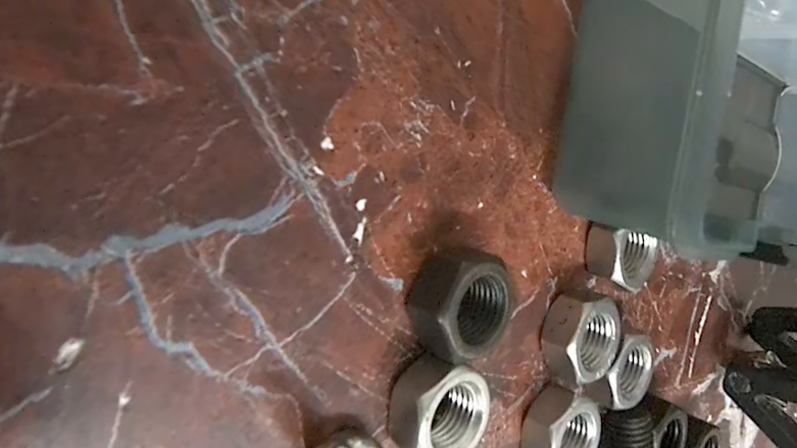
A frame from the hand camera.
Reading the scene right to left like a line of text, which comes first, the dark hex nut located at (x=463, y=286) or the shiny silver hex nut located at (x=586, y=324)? the shiny silver hex nut
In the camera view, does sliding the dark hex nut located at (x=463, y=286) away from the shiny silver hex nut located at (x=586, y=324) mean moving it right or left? left
